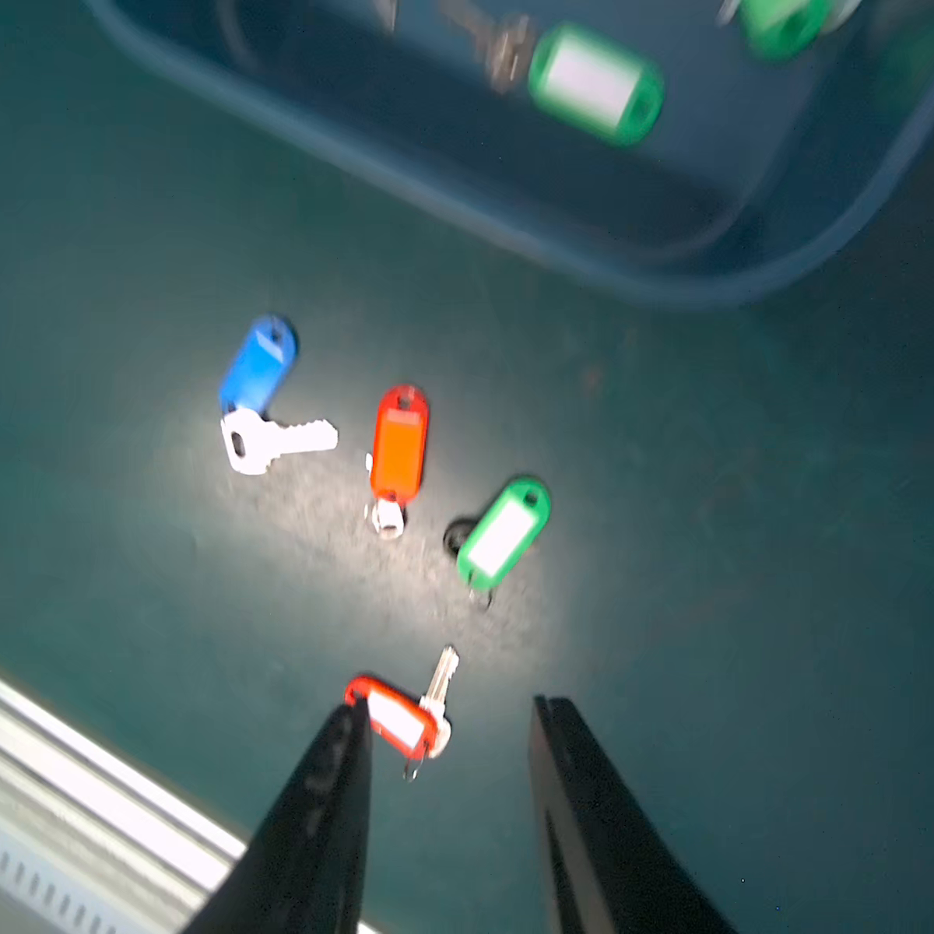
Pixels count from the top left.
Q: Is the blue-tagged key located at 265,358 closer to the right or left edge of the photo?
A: left
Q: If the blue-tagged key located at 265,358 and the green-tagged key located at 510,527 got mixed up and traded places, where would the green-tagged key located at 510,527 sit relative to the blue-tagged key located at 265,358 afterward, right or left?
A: left
